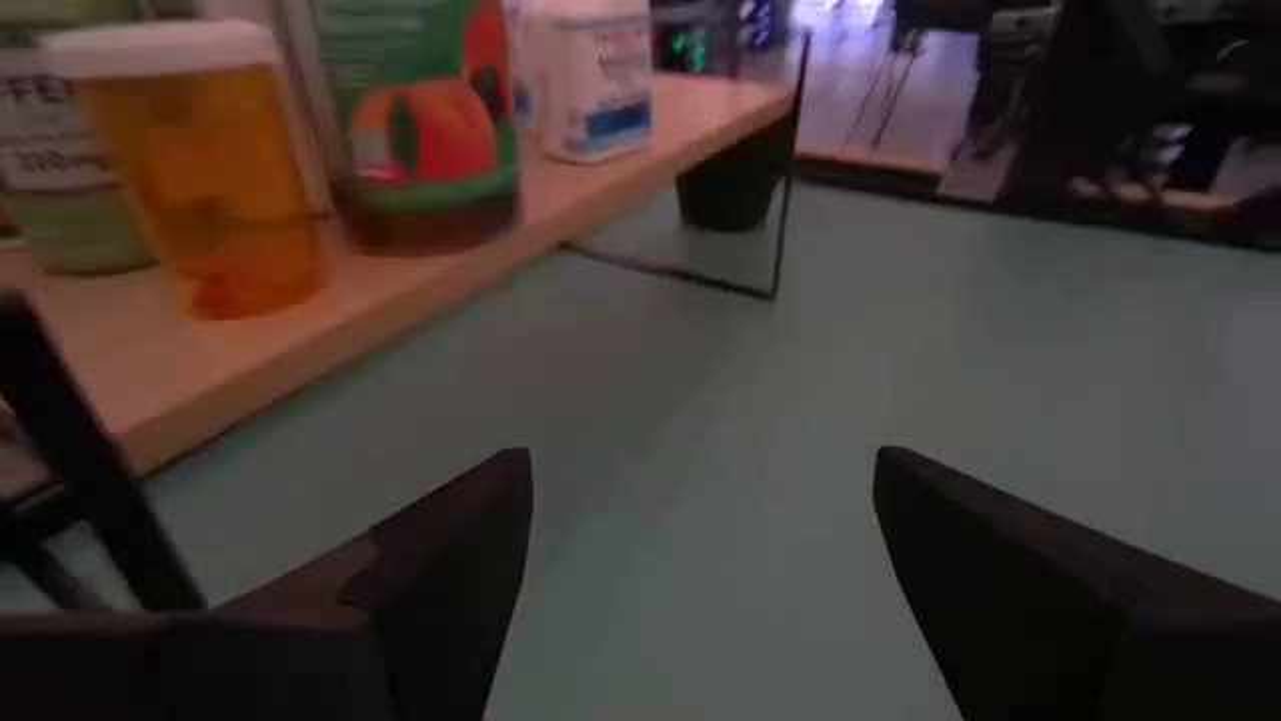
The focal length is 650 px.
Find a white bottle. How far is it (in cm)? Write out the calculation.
Position in the image: (589, 59)
Edges: (537, 81), (651, 81)
Apparent size = 651 − 537 = 114 px
Actual size ≈ 5.0 cm
Distance = focal length × actual size / apparent size = 650 × 5.0 / 114 = 28.5 cm
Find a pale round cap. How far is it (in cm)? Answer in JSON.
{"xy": [185, 47], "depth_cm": 14.5}
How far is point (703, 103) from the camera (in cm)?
37.6
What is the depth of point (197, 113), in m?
0.151
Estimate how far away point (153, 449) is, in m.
0.142
